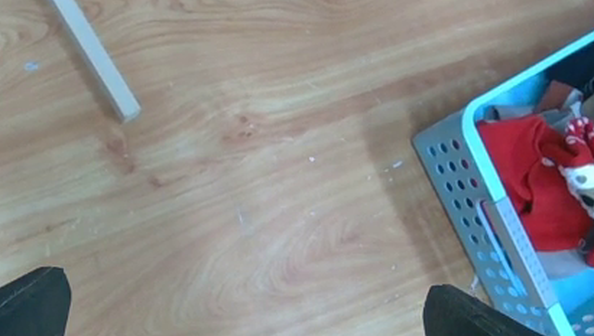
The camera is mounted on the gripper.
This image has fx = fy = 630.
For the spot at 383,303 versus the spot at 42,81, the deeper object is the spot at 383,303.
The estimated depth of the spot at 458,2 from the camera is 0.530 m.
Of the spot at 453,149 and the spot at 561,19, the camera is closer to the spot at 453,149.
